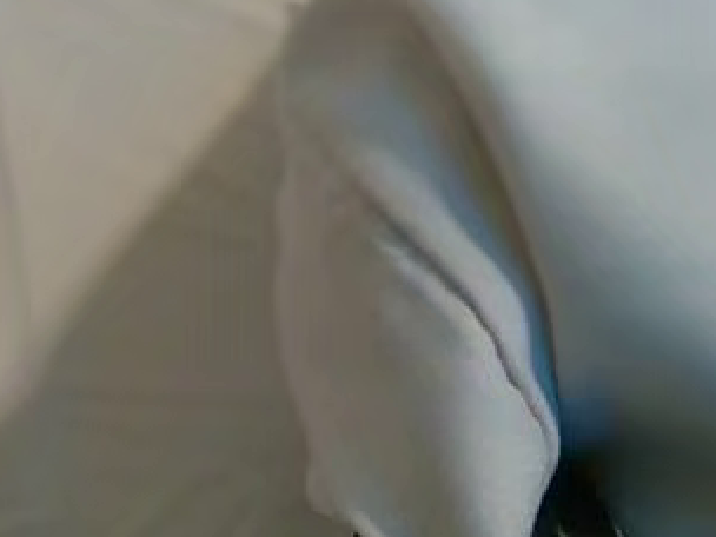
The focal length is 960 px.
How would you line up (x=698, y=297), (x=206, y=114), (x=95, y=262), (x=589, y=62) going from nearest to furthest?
(x=698, y=297) < (x=589, y=62) < (x=95, y=262) < (x=206, y=114)

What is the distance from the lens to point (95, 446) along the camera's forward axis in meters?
0.31

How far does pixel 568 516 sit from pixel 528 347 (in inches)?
0.56

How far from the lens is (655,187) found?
0.281 ft

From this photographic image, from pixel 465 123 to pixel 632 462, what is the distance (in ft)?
0.12

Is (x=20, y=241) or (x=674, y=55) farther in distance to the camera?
(x=20, y=241)

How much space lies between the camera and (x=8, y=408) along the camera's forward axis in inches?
12.21

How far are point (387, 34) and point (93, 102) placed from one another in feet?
1.32

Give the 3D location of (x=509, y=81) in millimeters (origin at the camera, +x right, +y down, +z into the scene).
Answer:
(14, -17, 92)

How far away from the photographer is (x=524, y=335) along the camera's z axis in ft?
0.26

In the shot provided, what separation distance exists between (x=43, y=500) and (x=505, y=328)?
0.24 meters

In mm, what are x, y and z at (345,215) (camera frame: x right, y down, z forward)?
(-1, -5, 94)

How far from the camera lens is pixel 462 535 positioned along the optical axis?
0.234ft

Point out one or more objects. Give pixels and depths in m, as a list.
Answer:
- cloth (453,441): 0.076 m

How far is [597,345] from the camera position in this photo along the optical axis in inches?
3.15

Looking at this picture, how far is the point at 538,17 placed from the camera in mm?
104

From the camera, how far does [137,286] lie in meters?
0.38
